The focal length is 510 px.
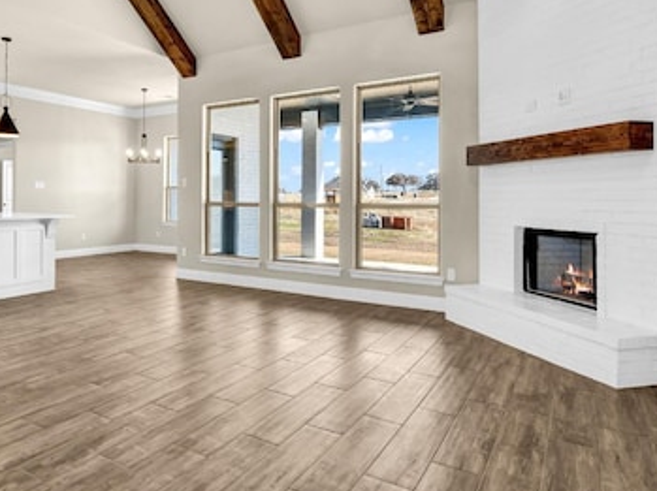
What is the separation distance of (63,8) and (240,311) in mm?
3996

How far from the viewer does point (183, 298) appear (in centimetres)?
598

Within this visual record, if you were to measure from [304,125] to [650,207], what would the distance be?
402 centimetres

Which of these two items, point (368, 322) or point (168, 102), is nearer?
point (368, 322)

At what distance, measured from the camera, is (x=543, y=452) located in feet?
9.10

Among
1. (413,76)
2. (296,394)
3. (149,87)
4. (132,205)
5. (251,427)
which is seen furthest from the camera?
(132,205)

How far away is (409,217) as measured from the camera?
6168 mm

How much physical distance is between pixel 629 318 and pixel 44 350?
4.22m

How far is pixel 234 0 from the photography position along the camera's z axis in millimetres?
5853

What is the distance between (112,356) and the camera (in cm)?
370

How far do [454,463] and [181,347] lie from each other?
225 centimetres

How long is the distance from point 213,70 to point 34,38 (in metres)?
2.42

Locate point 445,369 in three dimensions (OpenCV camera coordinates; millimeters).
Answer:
(751, 833, 3898)

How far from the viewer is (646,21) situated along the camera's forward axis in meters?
3.62

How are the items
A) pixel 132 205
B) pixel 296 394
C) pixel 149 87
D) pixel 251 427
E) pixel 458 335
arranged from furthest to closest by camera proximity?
pixel 132 205
pixel 149 87
pixel 458 335
pixel 296 394
pixel 251 427

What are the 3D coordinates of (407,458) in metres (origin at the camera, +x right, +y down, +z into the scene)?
(0.32, 0.96, 2.59)

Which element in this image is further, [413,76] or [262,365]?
[413,76]

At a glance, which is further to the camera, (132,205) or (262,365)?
(132,205)

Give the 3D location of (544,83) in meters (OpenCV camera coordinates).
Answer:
(1.73, -1.37, 4.53)

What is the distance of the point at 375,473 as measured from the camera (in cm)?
243

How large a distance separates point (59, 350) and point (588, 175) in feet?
13.8

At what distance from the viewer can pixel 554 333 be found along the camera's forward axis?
4132mm

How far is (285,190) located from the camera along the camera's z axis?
6.86m
